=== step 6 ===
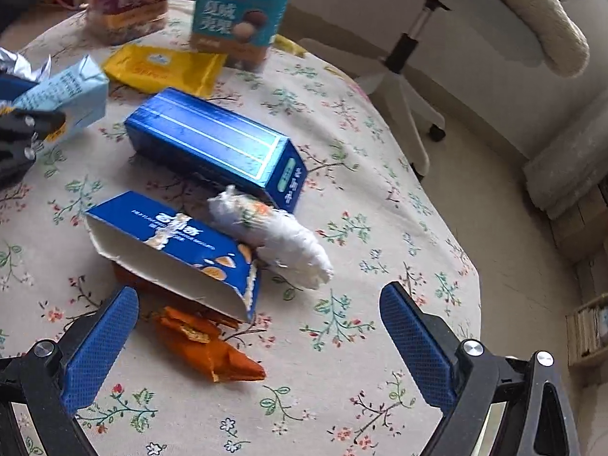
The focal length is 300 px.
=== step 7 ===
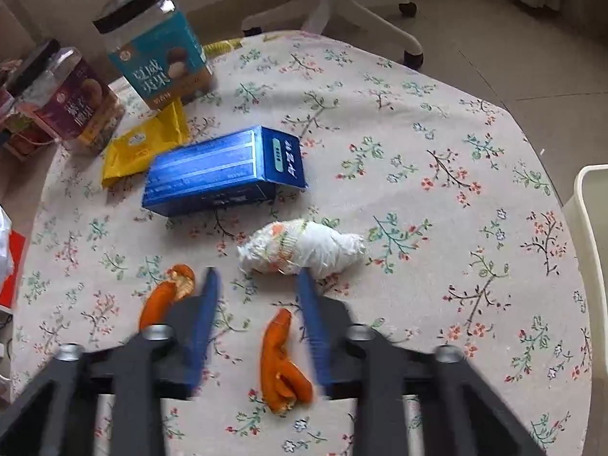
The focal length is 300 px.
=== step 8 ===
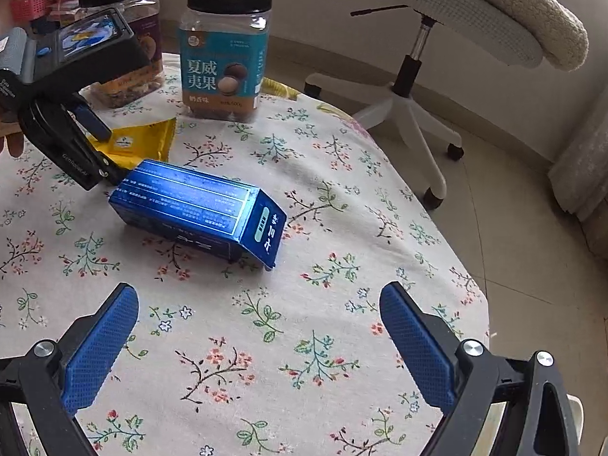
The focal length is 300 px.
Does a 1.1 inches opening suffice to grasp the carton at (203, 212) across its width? no
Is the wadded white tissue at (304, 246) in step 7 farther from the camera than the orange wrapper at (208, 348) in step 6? yes
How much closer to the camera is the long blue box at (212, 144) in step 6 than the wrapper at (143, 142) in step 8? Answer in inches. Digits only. 3.6
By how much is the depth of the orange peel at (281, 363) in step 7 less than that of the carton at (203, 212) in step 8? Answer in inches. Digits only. 1.8
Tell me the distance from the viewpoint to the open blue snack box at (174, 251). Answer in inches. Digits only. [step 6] 5.7
